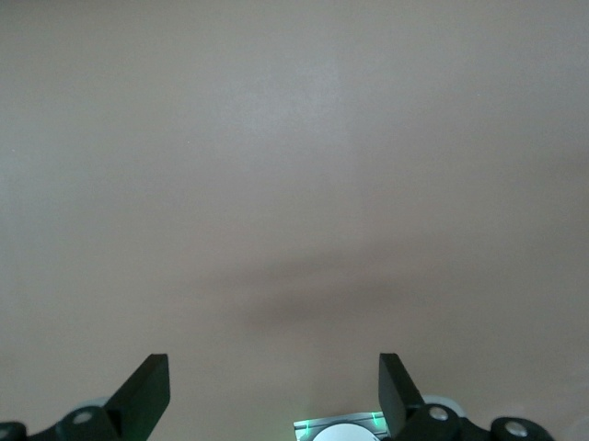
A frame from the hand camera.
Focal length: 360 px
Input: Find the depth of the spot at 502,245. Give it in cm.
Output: approximately 62.6 centimeters
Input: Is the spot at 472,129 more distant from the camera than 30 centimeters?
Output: yes
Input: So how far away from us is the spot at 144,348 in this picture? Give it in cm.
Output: approximately 67.6 centimeters
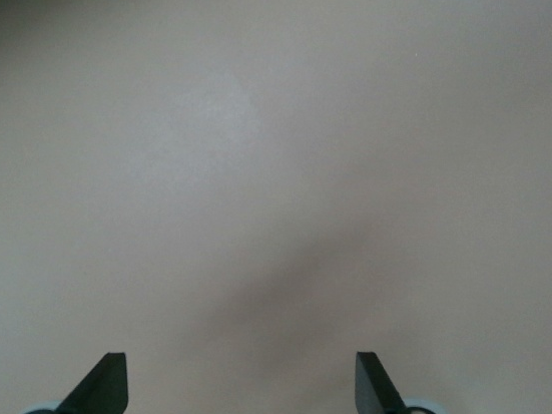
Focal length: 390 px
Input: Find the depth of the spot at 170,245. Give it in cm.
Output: approximately 52.2 centimeters
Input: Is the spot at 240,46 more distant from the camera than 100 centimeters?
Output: no
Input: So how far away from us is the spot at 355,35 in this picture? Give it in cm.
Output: approximately 51.9 centimeters
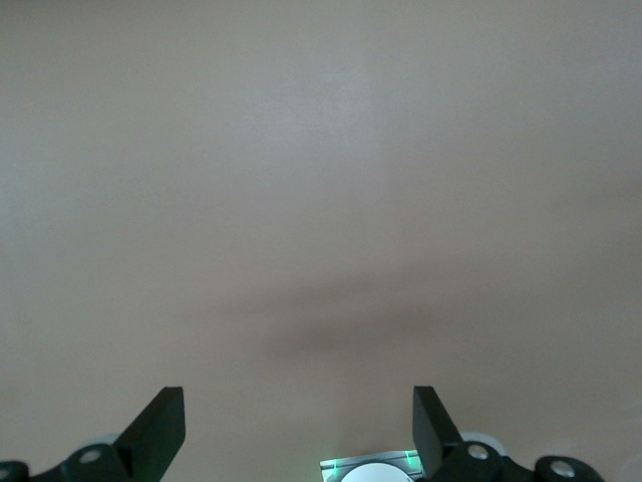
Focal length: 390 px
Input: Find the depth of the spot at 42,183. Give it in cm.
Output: approximately 62.1 centimeters
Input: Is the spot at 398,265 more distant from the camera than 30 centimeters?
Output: yes
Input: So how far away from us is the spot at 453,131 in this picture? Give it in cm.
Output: approximately 59.3 centimeters
